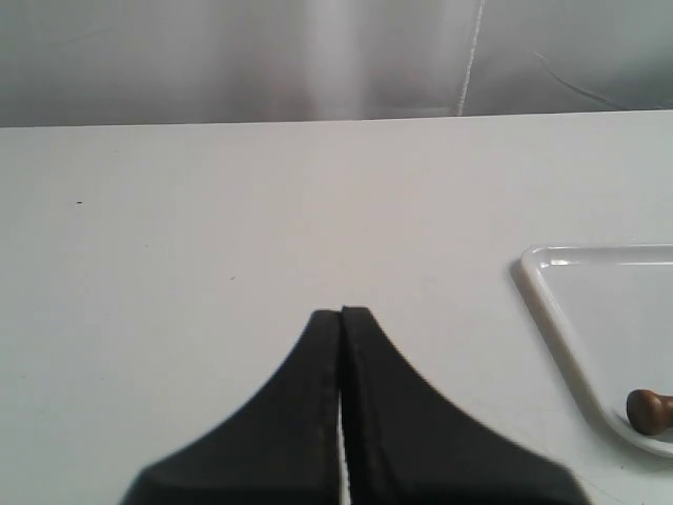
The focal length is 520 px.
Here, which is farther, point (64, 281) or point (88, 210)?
point (88, 210)

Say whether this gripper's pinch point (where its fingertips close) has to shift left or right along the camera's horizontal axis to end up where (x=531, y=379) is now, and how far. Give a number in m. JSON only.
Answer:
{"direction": "right", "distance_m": 0.124}

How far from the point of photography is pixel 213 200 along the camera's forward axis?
50.0 cm

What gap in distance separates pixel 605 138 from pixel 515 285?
0.296 metres

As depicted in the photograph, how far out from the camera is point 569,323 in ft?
1.208

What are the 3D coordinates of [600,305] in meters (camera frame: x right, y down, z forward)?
(0.196, 0.056, 0.384)

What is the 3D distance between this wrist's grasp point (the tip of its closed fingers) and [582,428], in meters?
0.251

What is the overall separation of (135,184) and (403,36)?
1.155 ft

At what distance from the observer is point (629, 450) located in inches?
11.63

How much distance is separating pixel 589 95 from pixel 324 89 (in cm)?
36.1

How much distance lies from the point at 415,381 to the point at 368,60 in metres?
0.600

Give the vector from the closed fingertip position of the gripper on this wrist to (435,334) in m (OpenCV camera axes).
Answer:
(0.069, 0.041, 0.242)

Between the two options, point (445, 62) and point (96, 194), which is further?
point (445, 62)

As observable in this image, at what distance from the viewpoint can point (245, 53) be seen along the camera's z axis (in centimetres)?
62.1

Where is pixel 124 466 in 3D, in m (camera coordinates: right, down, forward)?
(-0.118, 0.133, 0.293)

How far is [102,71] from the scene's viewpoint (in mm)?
628

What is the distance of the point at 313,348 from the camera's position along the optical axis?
9.4 cm

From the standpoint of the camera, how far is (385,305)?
1.255ft

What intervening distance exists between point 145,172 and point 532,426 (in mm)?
429

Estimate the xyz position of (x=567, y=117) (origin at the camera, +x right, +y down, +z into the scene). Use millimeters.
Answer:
(283, -136, 634)

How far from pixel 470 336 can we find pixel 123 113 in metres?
0.524

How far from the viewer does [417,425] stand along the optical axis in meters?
0.069

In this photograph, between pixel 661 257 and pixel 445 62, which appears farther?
pixel 445 62

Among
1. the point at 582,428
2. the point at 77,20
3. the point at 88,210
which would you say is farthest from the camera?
the point at 77,20

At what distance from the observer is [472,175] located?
529 millimetres

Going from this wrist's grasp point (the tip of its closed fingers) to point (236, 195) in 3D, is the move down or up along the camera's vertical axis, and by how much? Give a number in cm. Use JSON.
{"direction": "up", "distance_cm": 6.5}

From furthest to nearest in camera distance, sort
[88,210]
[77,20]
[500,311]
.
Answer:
[77,20] → [88,210] → [500,311]
